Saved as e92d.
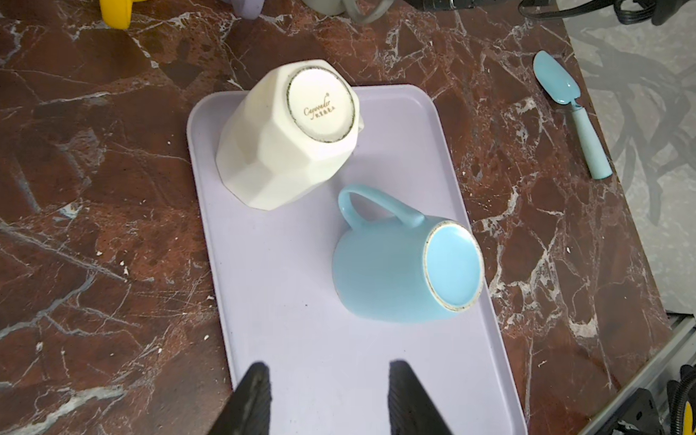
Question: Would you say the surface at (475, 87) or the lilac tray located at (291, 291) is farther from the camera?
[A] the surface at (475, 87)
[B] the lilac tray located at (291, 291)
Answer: [A]

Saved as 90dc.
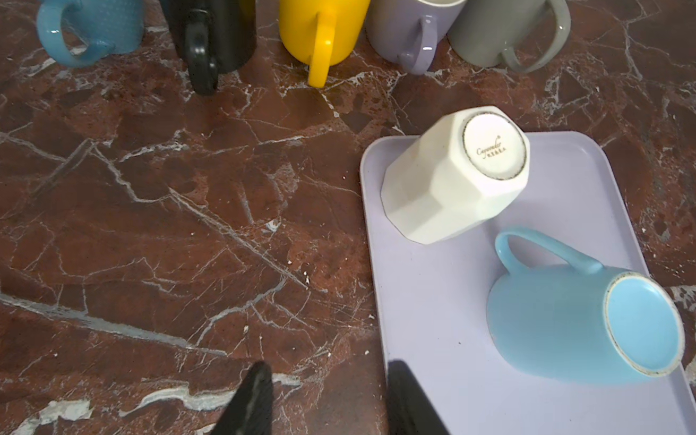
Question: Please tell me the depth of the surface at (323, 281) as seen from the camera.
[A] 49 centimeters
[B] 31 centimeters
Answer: [B]

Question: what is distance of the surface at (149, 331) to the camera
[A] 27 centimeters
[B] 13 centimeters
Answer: [A]

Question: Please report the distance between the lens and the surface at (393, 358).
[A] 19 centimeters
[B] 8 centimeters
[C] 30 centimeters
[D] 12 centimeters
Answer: [C]

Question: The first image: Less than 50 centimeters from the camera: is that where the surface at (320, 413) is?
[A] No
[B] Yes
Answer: [B]

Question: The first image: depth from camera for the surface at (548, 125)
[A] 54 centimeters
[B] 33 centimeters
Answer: [A]

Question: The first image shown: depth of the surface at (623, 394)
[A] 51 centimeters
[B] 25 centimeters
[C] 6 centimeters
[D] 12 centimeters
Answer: [A]

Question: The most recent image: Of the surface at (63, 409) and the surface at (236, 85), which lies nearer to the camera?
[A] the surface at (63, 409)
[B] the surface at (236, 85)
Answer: [A]

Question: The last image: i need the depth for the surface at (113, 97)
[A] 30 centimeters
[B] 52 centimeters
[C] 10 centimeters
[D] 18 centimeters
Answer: [A]

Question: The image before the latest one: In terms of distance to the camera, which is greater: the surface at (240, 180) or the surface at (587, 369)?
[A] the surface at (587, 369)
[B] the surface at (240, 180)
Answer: [A]

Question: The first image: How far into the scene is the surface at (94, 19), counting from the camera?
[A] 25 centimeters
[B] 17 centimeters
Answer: [A]

